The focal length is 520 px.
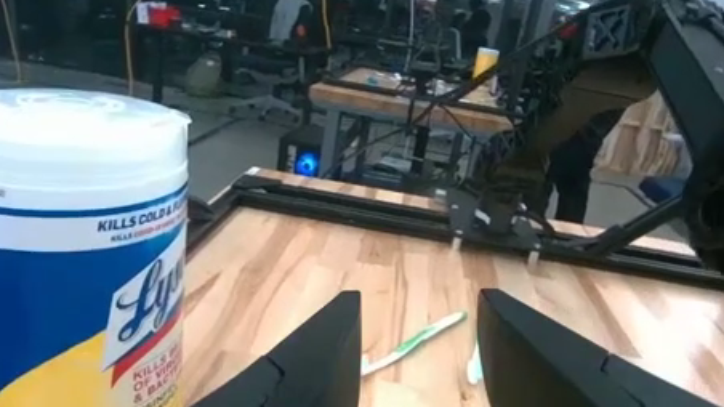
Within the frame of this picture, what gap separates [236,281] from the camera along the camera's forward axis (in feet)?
1.82

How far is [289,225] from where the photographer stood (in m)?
0.72

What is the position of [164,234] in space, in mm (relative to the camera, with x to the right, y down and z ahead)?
(-99, 16, 264)

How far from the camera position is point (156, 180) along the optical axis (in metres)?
0.25

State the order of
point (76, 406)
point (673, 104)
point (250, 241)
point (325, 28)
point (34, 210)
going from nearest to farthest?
point (34, 210), point (76, 406), point (673, 104), point (250, 241), point (325, 28)

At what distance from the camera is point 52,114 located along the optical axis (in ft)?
0.79

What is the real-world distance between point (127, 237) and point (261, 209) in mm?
513

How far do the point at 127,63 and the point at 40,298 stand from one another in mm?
4918

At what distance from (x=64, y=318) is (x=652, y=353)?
0.54 meters

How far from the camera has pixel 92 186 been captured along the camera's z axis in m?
0.23

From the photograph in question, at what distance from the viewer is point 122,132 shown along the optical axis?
23.8 cm

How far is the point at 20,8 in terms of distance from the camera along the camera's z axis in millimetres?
4647

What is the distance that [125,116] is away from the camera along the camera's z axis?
0.26 m

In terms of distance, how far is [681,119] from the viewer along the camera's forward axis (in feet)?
0.97

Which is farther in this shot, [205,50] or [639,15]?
[205,50]

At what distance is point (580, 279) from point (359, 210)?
321mm

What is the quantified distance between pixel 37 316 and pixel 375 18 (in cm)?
449.4

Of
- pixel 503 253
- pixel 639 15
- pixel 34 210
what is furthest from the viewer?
pixel 503 253

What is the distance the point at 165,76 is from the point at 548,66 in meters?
4.82

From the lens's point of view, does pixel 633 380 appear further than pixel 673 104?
No

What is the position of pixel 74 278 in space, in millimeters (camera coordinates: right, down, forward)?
(-130, 34, 237)

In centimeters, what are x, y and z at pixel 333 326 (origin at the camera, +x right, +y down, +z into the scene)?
(-0.5, 2.0, 8.5)
